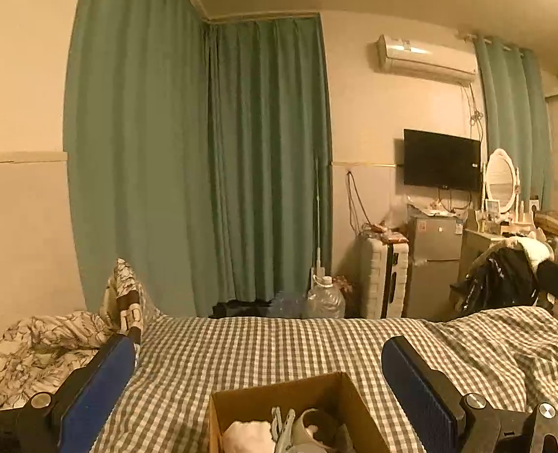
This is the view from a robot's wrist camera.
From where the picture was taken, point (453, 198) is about 2.17 m away.
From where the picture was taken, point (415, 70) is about 2.05 m away.
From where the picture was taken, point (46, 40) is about 0.52 m away.
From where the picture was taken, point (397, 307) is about 1.91 m away.
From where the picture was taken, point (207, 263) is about 2.15 m away.
